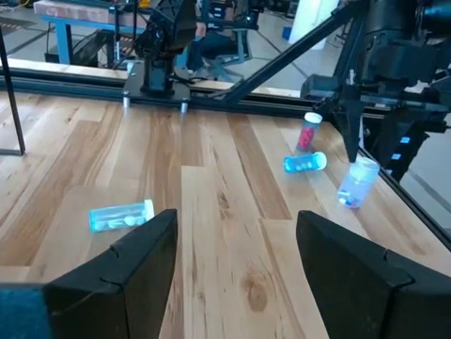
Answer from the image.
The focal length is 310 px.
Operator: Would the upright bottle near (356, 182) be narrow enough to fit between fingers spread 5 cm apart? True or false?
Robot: true
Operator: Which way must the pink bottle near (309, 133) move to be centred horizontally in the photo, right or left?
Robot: left
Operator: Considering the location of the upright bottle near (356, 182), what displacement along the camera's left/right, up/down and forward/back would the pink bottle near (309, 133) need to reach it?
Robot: 2.4 cm to the right, then 7.6 cm down, then 11.4 cm back
